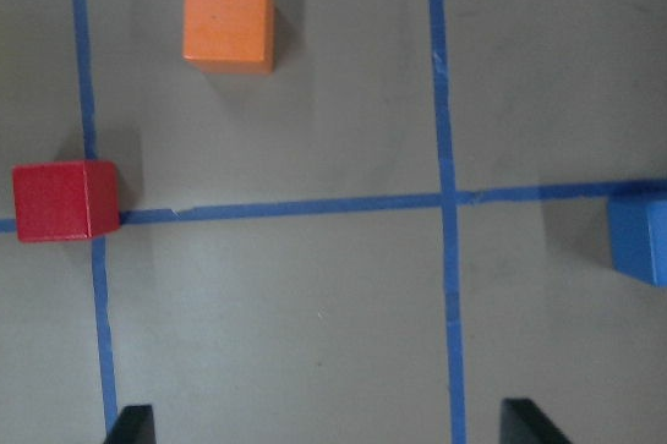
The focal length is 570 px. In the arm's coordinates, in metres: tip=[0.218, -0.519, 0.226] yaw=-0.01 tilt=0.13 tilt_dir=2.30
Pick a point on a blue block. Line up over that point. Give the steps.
Blue block: at (639, 218)
Going straight down, the gripper lands at: (330, 293)
Gap right in the picture ≈ 0.186 m
Gap up in the picture ≈ 0.051 m
Picture right, in the arm's axes = (cos(yaw), sin(yaw)) = (cos(-0.01), sin(-0.01)) = (1.000, -0.010)
Picture up, in the arm's axes = (-sin(yaw), cos(yaw)) = (0.010, 1.000)
Move = gap right × picture right + gap up × picture up = 0.186 × (1.000, -0.010) + 0.051 × (0.010, 1.000) = (0.187, 0.049) m
Target = tip + move = (0.218, -0.519) + (0.187, 0.049) = (0.405, -0.470) m
Distance to move = √(0.187² + 0.049²) = 0.193 m
Lined up before moving (within 0.02 m)? 0.193 ≥ 0.02, so no
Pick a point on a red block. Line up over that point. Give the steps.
Red block: at (65, 199)
Going straight down, the gripper lands at: (330, 293)
Gap right in the picture ≈ -0.162 m
Gap up in the picture ≈ 0.066 m
Picture right, in the arm's axes = (cos(yaw), sin(yaw)) = (cos(-0.01), sin(-0.01)) = (1.000, -0.010)
Picture up, in the arm's axes = (-sin(yaw), cos(yaw)) = (0.010, 1.000)
Move = gap right × picture right + gap up × picture up = -0.162 × (1.000, -0.010) + 0.066 × (0.010, 1.000) = (-0.161, 0.068) m
Target = tip + move = (0.218, -0.519) + (-0.161, 0.068) = (0.057, -0.451) m
Distance to move = √((-0.161)² + 0.068²) = 0.175 m
Lined up before moving (within 0.02 m)? 0.175 ≥ 0.02, so no
